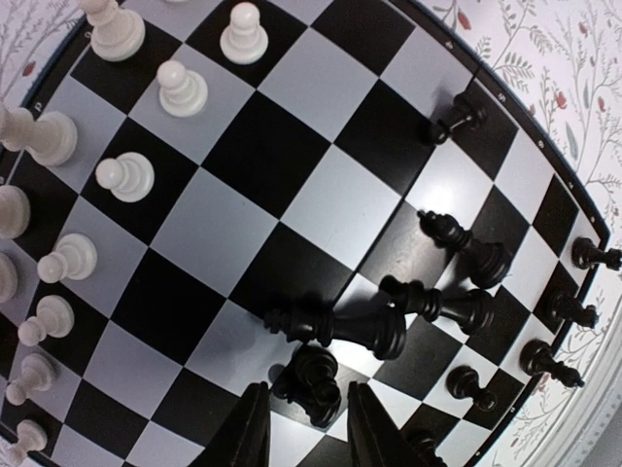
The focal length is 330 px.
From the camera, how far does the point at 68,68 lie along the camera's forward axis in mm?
88

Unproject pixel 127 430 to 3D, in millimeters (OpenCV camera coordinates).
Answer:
(-74, 82, 104)

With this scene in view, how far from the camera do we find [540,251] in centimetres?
13.3

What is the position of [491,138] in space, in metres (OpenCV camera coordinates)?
(0.077, -0.038, 0.122)

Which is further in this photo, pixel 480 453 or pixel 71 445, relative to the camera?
pixel 480 453

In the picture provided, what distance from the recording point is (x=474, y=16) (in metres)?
0.13

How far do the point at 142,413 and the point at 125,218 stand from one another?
0.08 m

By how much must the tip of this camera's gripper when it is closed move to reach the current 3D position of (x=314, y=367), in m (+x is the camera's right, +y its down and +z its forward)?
(0.002, -0.003, 0.016)

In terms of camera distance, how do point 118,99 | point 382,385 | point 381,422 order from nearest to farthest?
point 381,422 → point 118,99 → point 382,385

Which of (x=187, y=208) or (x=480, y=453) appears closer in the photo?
(x=187, y=208)

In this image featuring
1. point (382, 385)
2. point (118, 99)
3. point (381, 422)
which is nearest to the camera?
point (381, 422)

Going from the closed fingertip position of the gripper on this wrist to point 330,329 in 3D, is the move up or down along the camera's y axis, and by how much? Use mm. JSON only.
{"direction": "up", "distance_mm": 20}

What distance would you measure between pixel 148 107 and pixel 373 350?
0.11 metres

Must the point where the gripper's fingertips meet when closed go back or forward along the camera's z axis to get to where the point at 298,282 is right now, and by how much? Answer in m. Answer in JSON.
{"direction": "forward", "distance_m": 0.018}

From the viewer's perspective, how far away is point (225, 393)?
11.0 cm

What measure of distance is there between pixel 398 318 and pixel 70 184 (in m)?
0.12

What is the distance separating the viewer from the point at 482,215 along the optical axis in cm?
12.4

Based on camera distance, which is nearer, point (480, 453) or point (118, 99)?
point (118, 99)

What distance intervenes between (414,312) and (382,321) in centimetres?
1.5

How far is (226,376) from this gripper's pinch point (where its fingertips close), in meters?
0.03

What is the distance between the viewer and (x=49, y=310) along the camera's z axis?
8.8 centimetres

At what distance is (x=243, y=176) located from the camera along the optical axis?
0.343 ft

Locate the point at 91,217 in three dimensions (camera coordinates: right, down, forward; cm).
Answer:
(-7.3, -0.4, 9.6)

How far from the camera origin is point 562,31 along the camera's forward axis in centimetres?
14.7

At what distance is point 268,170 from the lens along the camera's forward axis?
0.11 meters

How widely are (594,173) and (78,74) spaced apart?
0.28 meters

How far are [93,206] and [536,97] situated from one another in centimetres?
21.6
